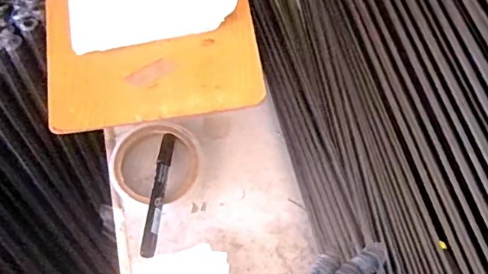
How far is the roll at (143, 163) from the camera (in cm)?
52.6
